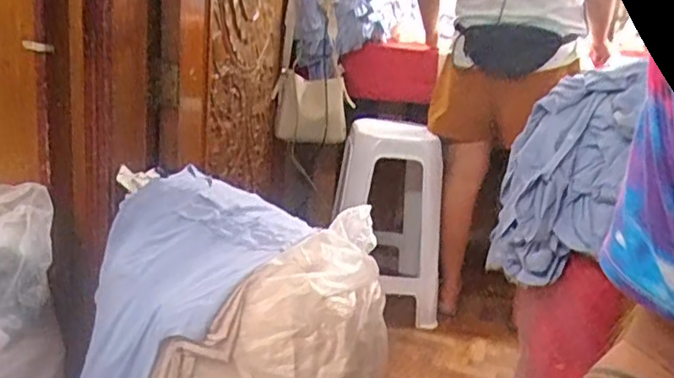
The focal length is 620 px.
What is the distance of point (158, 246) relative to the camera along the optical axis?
115.3cm

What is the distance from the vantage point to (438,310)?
2.02 meters

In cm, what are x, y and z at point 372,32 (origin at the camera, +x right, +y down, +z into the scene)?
(12.2, -53.2, 211.2)

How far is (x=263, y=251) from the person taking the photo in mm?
1129

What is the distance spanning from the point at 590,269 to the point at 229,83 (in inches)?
39.54

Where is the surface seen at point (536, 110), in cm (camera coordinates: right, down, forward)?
(37.1, -14.7, 115.6)

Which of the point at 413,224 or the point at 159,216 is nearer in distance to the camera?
the point at 159,216

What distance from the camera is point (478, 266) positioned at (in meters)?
2.08

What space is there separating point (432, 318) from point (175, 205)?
107.3 cm

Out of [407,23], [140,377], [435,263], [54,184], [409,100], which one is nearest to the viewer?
[140,377]

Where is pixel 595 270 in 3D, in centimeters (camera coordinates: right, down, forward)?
(45.5, 14.4, 109.7)

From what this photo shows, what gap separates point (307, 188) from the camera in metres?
2.56

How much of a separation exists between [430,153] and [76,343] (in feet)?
3.85

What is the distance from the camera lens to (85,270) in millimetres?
1202

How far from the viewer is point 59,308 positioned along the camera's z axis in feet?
3.72

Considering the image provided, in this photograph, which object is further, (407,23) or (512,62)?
(407,23)

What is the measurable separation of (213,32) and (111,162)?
0.39 m

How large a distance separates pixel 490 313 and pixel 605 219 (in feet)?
3.54

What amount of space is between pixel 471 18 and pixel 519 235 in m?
0.88

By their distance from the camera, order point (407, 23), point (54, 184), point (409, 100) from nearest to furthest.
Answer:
1. point (54, 184)
2. point (409, 100)
3. point (407, 23)

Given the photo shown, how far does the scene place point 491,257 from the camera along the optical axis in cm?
136.1

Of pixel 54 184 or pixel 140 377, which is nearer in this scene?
pixel 140 377

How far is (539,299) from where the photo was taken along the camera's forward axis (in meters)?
1.23
